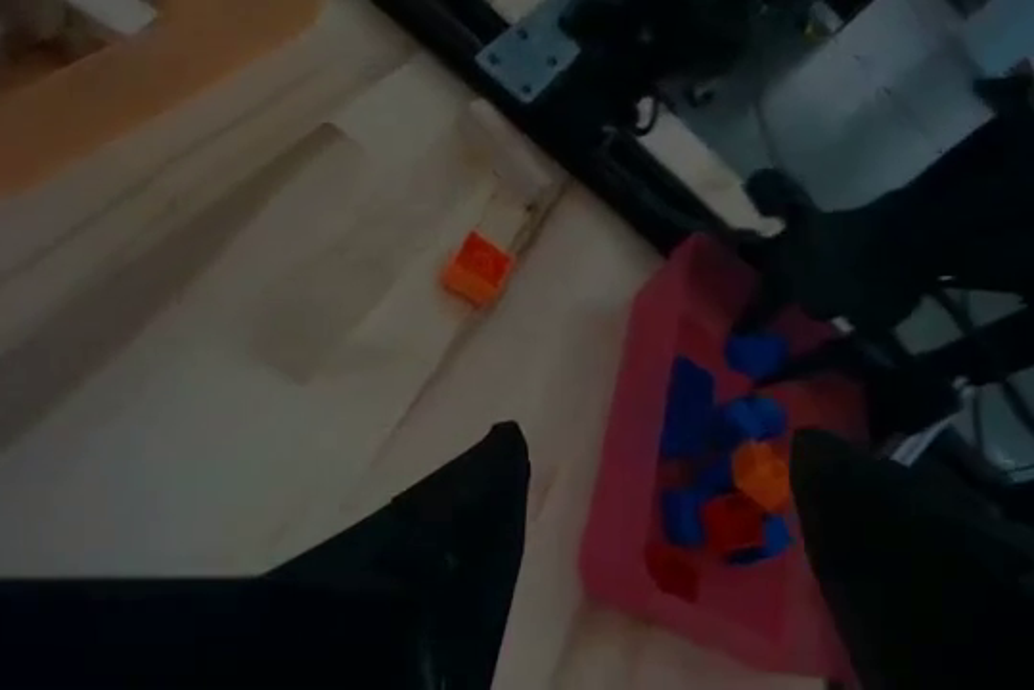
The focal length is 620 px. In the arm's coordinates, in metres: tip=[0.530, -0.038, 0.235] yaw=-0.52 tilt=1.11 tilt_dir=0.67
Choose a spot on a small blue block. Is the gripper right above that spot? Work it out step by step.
Small blue block: pixel (755, 353)
Spot straight below the gripper: (312, 653)
Gap right in the image ≈ 0.207 m
Gap up in the image ≈ 0.191 m
Image right, in the arm's axes = (cos(yaw), sin(yaw)) = (cos(-0.52), sin(-0.52)) = (0.868, -0.497)
Image up, in the arm's axes = (-sin(yaw), cos(yaw)) = (0.497, 0.868)
Move = gap right · image right + gap up · image up = 0.207 · (0.868, -0.497) + 0.191 · (0.497, 0.868) = (0.275, 0.063) m
Goal = tip + move = (0.530, -0.038) + (0.275, 0.063) = (0.805, 0.025) m
Distance to move = √(0.275² + 0.063²) = 0.282 m
Lined up (within 0.02 m)? 0.282 ≥ 0.02, so no
